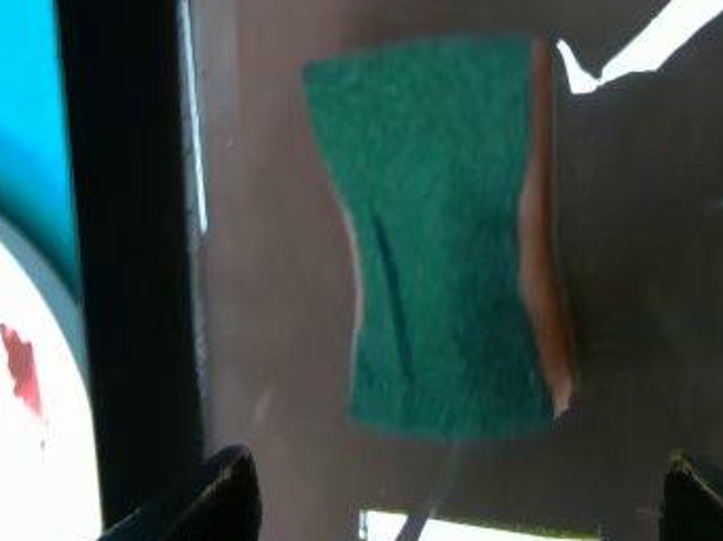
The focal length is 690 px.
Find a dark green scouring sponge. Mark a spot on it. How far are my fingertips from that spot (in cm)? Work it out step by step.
Where the fingertips would meet: pixel (455, 485), depth ≈ 9.5 cm
Dark green scouring sponge: pixel (417, 106), depth ≈ 15.2 cm
Ahead = object depth − fingertip depth = 15.2 − 9.5 = 5.7 cm
Right of the fingertips ≈ -0.9 cm
Down from the fingertips ≈ -6.3 cm
Distance = √(ahead² + right² + down²) = √(5.7² + (-0.9)² + (-6.3)²) = 8.5 cm
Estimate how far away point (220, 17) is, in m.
0.191
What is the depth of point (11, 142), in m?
0.217
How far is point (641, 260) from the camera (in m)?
0.174
